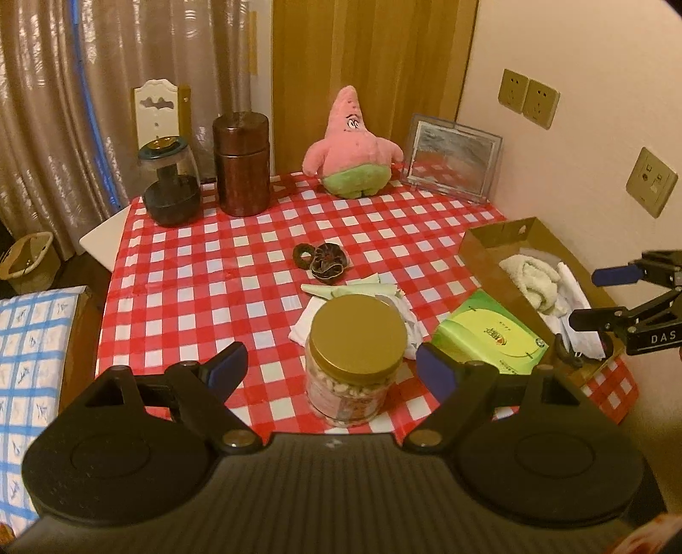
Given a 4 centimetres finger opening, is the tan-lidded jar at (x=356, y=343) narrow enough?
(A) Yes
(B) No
(B)
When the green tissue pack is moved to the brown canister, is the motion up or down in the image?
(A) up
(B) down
(A)
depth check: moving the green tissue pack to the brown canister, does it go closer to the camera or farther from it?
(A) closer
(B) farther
(B)
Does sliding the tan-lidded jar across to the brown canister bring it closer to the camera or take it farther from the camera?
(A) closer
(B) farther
(B)
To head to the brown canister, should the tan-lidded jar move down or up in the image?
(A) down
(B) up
(B)
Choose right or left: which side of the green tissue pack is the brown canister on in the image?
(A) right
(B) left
(B)
